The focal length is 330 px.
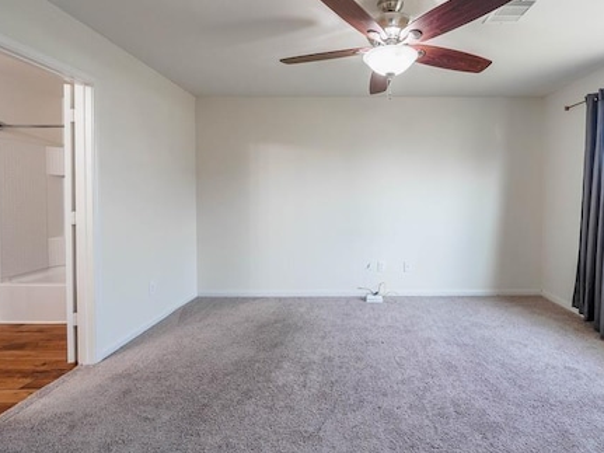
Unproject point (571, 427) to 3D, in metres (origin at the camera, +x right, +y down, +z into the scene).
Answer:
(1.43, 1.06, 1.64)

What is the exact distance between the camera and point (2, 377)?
268 cm

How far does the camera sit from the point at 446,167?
12.2 feet

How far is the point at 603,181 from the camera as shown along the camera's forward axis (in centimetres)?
243

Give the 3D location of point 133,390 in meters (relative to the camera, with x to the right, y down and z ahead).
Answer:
(-1.01, 1.00, 2.35)

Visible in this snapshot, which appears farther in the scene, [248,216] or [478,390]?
[248,216]

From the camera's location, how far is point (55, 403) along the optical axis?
7.51 ft

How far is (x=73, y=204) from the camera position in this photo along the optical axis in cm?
265

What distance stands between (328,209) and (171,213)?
1.70 meters

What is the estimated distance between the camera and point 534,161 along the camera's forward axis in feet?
11.7

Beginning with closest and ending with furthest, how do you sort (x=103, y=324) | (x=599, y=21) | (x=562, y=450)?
(x=562, y=450), (x=599, y=21), (x=103, y=324)

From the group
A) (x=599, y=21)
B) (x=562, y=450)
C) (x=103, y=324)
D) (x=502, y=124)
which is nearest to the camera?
(x=562, y=450)

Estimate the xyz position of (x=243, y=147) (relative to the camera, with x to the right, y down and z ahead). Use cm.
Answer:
(-67, -98, 406)

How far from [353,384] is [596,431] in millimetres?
1324

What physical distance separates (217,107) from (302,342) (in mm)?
2870

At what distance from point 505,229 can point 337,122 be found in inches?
95.5

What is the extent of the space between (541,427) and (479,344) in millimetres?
974

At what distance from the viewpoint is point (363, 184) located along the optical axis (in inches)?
153

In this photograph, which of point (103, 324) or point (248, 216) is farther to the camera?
point (248, 216)

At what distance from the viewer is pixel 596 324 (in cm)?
261

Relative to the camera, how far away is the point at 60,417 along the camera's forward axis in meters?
2.15

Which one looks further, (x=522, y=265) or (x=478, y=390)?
(x=522, y=265)

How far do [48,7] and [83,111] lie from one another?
647mm
